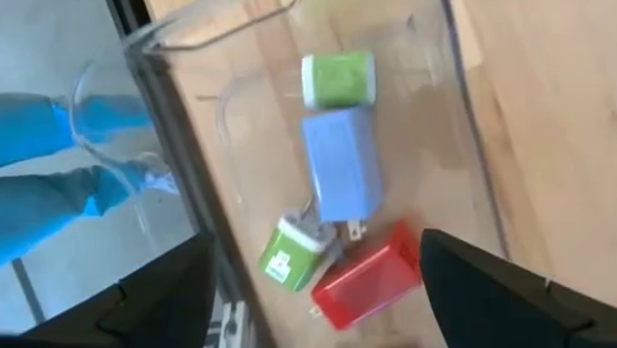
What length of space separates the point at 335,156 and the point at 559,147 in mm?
112

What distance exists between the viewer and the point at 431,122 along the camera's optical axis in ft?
0.76

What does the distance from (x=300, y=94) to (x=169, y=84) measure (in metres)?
0.10

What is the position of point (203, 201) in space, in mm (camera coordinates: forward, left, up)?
(292, 75, -20)

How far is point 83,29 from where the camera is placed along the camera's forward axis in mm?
1255

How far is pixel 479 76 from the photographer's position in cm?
21.8

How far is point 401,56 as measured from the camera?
0.753ft

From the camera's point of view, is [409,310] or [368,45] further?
[409,310]

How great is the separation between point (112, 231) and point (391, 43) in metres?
1.40

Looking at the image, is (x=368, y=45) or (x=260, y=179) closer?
(x=368, y=45)

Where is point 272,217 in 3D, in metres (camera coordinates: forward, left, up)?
(0.277, 0.025, -0.030)

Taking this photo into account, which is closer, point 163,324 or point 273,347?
point 163,324

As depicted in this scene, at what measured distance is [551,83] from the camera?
0.21 metres

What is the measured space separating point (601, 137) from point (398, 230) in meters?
0.11

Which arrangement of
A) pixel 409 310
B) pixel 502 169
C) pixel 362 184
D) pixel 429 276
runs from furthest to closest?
pixel 409 310, pixel 502 169, pixel 362 184, pixel 429 276

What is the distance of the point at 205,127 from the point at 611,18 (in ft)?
0.75

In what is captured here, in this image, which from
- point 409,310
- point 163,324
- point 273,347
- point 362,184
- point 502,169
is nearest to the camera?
point 163,324

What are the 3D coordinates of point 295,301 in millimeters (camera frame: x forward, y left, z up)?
(285, 10, -88)

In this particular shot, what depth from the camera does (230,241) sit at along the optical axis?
0.29 m

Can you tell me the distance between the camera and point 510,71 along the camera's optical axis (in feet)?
0.70

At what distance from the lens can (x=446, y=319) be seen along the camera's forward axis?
95mm

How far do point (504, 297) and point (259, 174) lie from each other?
212 mm

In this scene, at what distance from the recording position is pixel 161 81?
11.26 inches
